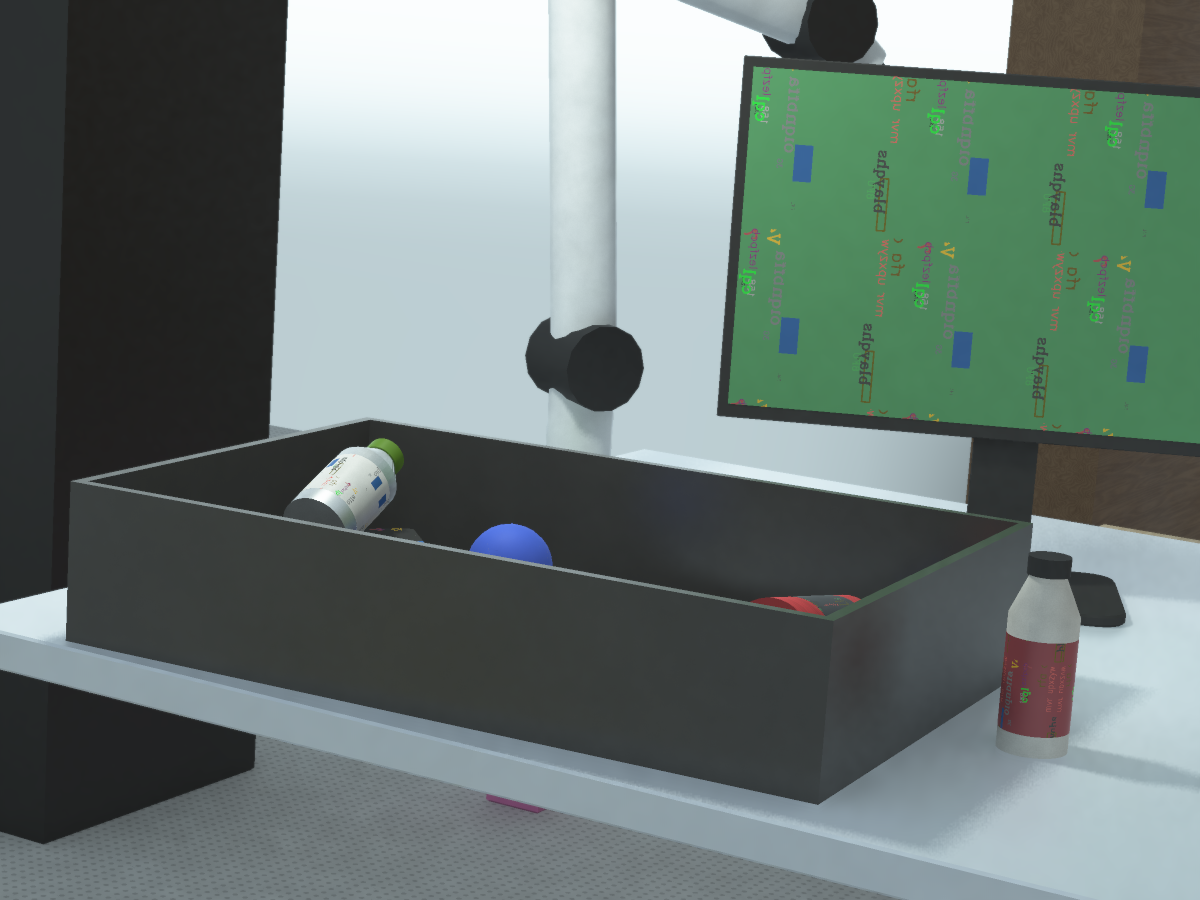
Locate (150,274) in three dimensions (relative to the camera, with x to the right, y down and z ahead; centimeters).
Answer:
(-70.4, -27.5, 402.4)

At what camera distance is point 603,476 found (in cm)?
211.2

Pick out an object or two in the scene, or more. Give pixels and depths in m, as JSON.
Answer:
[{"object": "bottle", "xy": [351, 487], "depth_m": 1.875}]

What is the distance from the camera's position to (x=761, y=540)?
2.053m

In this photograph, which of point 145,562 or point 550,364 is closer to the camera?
point 145,562

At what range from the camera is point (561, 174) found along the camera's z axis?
242.8 cm

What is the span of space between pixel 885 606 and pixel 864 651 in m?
0.040

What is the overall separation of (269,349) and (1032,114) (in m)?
2.342

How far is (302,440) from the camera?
212.0cm

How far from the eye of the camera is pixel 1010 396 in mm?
2206

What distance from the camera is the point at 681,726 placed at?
1.663 metres

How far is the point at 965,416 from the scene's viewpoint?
7.263ft

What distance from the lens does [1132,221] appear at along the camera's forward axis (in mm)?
2169

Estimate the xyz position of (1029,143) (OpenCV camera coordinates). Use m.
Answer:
(0.363, -0.259, 2.168)

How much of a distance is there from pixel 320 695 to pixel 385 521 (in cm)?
43.8

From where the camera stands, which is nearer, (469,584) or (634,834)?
(469,584)

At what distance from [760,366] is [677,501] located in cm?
19.9

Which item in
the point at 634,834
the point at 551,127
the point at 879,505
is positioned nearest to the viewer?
the point at 879,505
